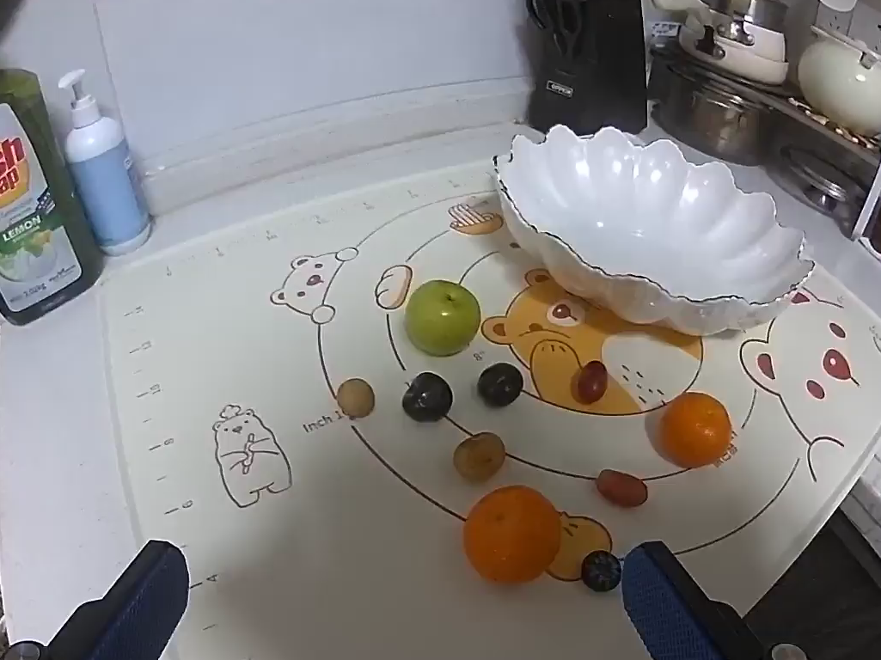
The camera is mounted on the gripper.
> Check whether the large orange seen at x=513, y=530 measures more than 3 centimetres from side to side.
Yes.
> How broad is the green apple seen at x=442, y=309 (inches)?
2 inches.
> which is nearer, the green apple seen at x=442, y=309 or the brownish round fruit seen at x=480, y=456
The brownish round fruit.
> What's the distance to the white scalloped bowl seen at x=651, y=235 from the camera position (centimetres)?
45 centimetres.
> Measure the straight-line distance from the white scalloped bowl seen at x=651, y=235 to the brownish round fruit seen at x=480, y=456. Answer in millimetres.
325 millimetres.
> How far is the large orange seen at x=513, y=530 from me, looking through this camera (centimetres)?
23 centimetres.
